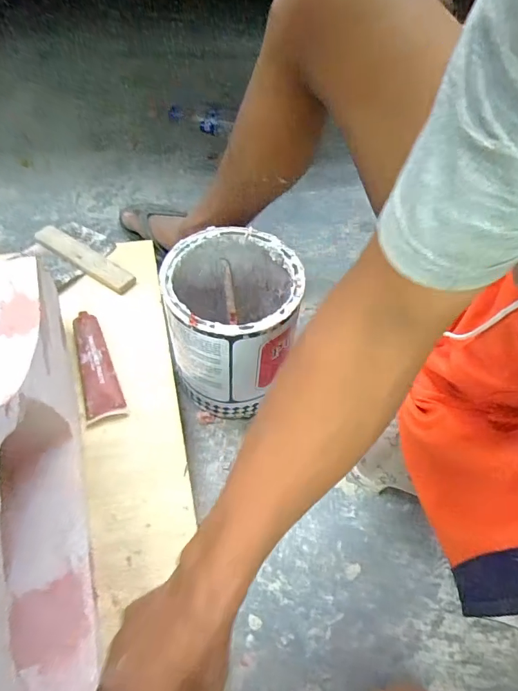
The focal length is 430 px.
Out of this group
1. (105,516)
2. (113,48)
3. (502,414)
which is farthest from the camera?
(113,48)

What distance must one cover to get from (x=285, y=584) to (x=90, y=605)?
214mm

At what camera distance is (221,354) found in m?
0.48

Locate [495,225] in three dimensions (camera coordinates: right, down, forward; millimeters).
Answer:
(110, -56, 199)

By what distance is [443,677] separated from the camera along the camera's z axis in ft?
1.52

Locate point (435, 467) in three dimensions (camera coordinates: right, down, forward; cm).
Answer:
(16.5, 11.4, 39.9)

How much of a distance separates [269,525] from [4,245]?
756mm

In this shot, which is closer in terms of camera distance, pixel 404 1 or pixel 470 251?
pixel 470 251

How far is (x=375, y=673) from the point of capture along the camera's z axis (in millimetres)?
456

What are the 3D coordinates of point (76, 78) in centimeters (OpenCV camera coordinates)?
(-48.9, -71.3, 114.6)

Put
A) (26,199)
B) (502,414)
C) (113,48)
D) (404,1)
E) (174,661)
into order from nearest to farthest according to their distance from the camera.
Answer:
(174,661)
(502,414)
(404,1)
(26,199)
(113,48)

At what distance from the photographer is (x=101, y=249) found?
741 millimetres

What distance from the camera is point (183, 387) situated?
24.56 inches

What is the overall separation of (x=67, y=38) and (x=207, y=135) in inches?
16.07

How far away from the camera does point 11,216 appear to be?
2.762 ft

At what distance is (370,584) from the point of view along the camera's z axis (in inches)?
20.04

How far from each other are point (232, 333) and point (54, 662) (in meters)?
0.35

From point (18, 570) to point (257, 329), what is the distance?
0.35m

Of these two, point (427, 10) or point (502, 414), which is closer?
point (502, 414)

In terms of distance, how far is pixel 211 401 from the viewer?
0.59 m

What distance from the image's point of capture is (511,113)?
0.577 ft

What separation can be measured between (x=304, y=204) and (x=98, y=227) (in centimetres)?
43.6

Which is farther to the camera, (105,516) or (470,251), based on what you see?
(105,516)
